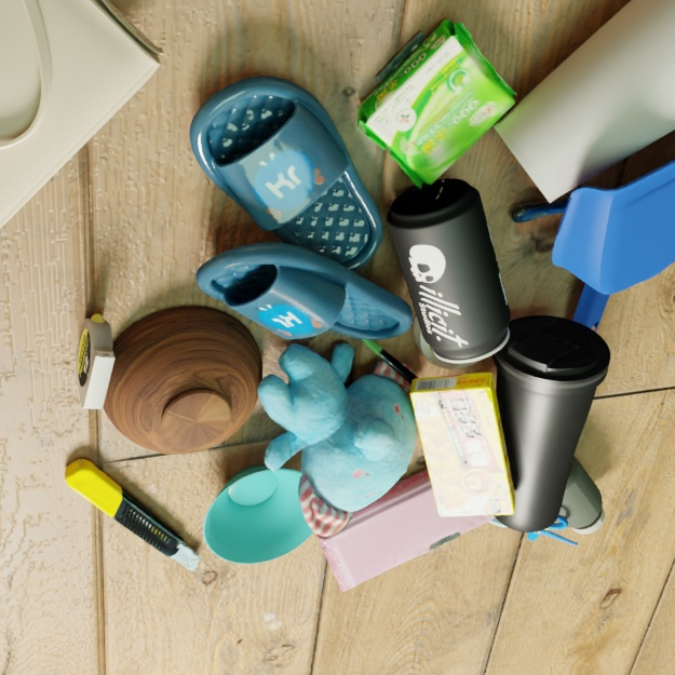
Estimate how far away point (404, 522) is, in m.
1.04
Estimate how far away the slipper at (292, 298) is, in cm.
83.5
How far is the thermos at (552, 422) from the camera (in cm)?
96.8
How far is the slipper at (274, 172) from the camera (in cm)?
79.0
